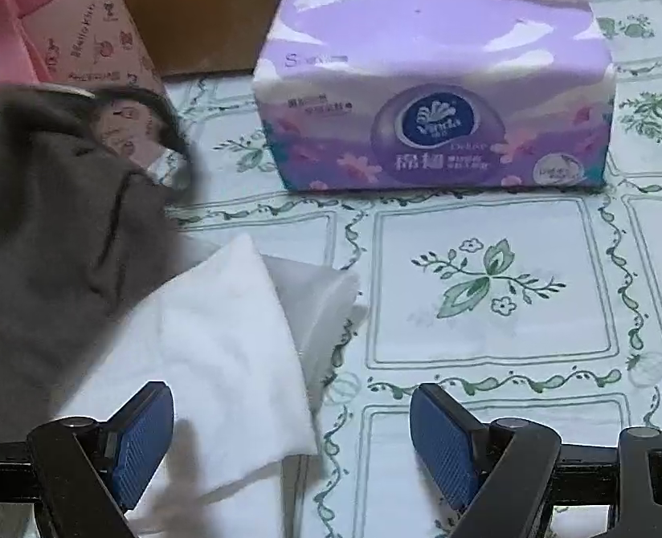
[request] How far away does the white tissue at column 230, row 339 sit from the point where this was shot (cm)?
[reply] 18.3 cm
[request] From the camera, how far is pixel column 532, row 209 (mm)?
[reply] 225 mm
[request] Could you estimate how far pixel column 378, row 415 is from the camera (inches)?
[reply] 7.3 in
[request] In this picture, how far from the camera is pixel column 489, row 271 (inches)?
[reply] 8.3 in
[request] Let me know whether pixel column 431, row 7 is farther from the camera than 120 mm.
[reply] yes
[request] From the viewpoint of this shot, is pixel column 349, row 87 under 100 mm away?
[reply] no
